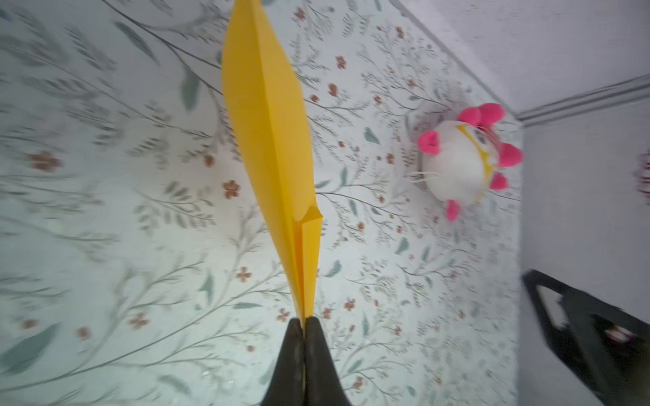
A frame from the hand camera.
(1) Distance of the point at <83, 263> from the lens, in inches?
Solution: 6.5 in.
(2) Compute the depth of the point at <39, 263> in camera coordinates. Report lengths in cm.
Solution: 15.3 cm.
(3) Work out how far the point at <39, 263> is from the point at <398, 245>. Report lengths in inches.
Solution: 14.5 in.
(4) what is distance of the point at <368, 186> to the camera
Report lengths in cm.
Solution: 31.1 cm.
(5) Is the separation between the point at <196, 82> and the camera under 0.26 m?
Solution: Yes.
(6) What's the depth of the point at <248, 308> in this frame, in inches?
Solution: 8.8 in.
